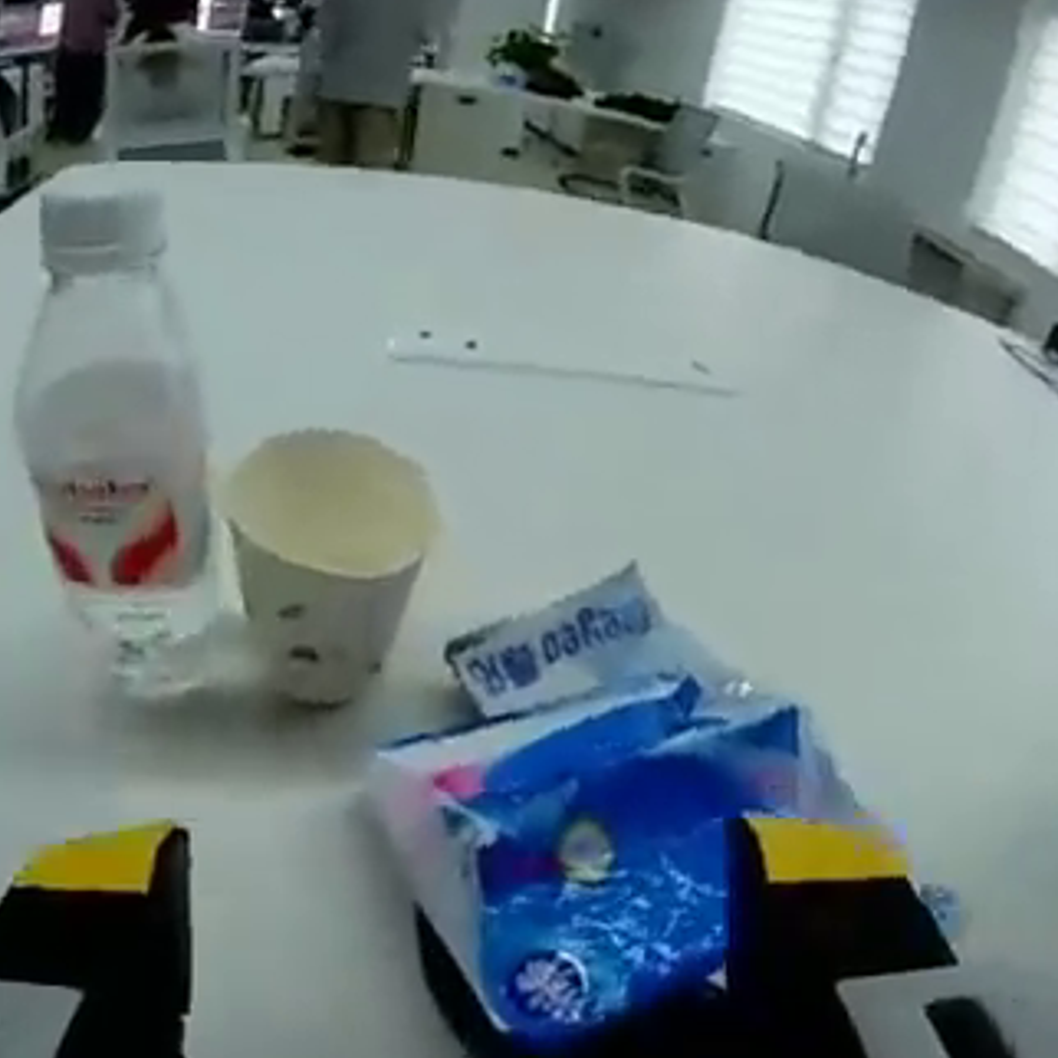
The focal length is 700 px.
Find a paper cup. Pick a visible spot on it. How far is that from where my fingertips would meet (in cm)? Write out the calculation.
Where the fingertips would meet: pixel (444, 792), depth ≈ 12.4 cm
Paper cup: pixel (326, 514), depth ≈ 21.3 cm
Forward = object depth - fingertip depth = 21.3 - 12.4 = 8.9 cm
Right of the fingertips ≈ -3.8 cm
Down from the fingertips ≈ -5.4 cm
Distance = sqrt(forward^2 + right^2 + down^2) = sqrt(8.9^2 + (-3.8)^2 + (-5.4)^2) = 11.1 cm
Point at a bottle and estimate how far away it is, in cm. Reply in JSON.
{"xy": [110, 395], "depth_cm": 15.7}
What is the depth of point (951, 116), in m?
2.03
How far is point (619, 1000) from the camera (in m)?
0.14
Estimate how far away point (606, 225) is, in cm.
87.1
